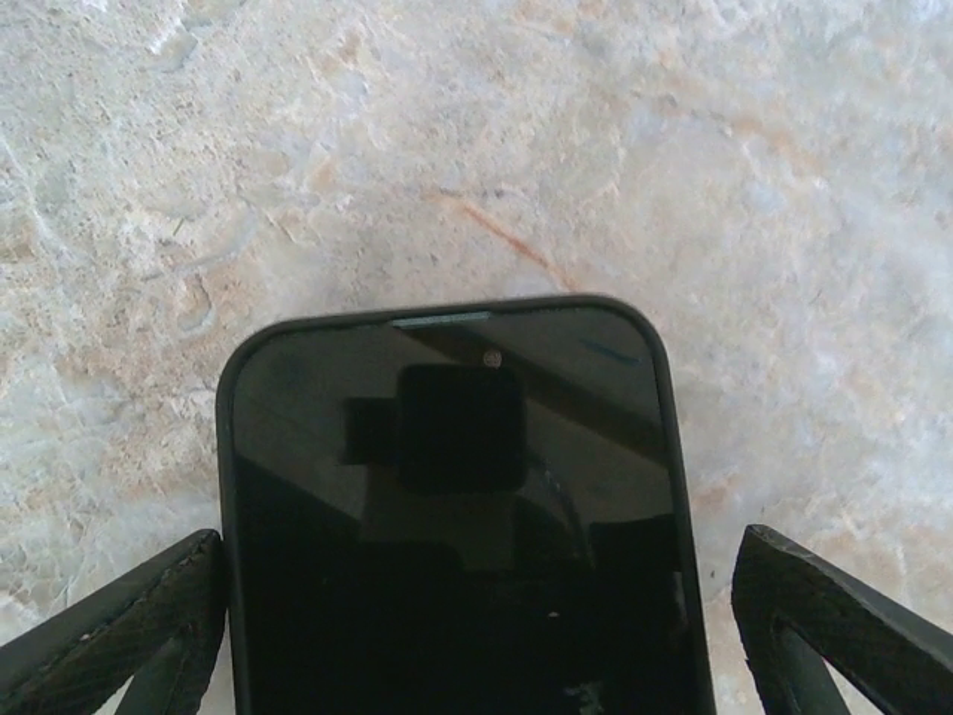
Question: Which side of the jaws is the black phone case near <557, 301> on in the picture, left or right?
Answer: right

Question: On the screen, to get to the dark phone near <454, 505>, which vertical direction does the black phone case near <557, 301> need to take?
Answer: down

